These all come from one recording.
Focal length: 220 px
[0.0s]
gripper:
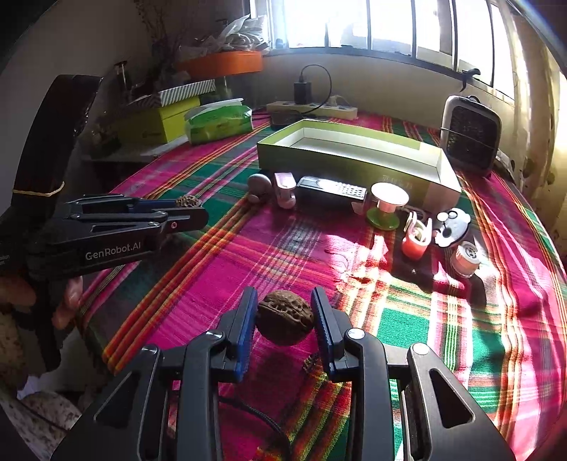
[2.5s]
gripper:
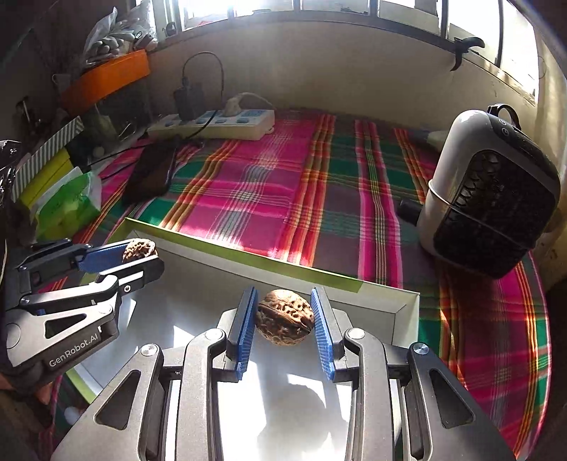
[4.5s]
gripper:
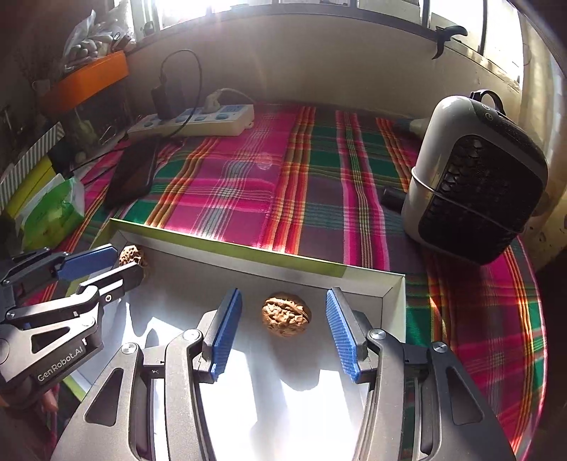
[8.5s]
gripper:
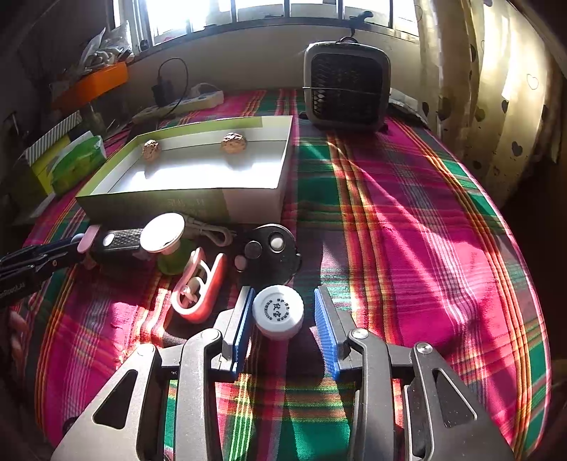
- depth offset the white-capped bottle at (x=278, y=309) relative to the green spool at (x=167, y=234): -2.0 cm
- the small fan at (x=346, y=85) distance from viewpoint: 22.4 cm
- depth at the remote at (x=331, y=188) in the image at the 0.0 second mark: 19.4 cm
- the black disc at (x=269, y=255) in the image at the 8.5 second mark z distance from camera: 12.7 cm
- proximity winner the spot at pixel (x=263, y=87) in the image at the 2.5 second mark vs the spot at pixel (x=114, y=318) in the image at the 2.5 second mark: the spot at pixel (x=114, y=318) in the image at the 2.5 second mark
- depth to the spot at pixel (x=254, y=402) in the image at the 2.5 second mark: 10.7 cm
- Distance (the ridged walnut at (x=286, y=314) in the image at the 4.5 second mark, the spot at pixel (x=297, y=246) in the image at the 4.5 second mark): 6.8 cm
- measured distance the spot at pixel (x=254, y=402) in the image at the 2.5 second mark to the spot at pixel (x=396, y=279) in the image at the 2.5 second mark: 13.8 cm
